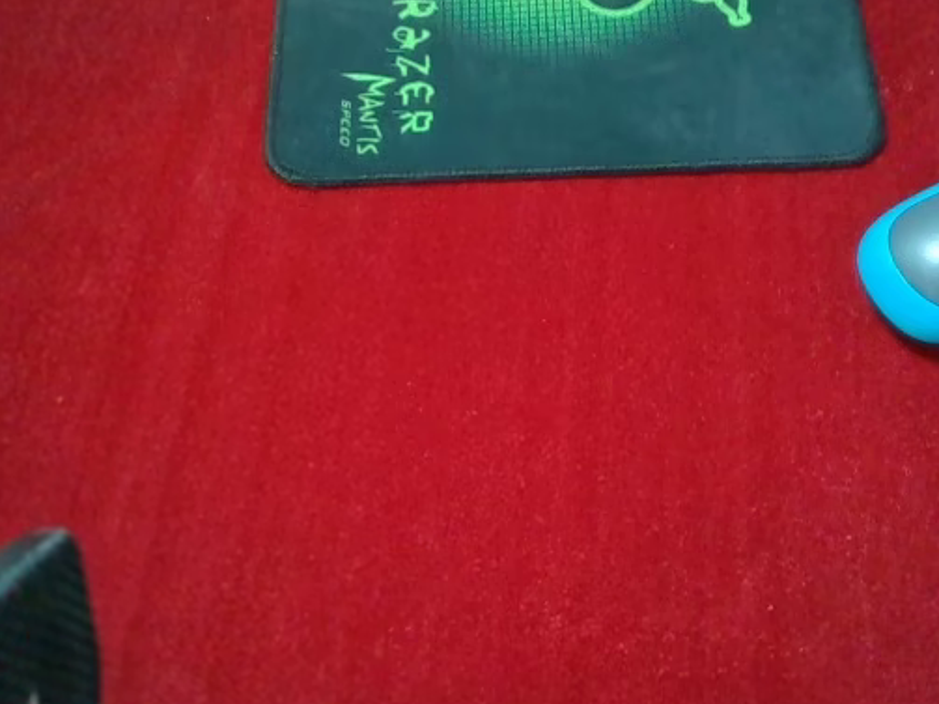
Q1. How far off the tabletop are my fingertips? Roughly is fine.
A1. 253 millimeters.

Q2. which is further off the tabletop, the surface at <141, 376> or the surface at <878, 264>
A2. The surface at <878, 264>.

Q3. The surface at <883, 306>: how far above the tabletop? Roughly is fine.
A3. 16 millimeters.

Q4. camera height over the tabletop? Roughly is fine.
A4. 378 millimeters.

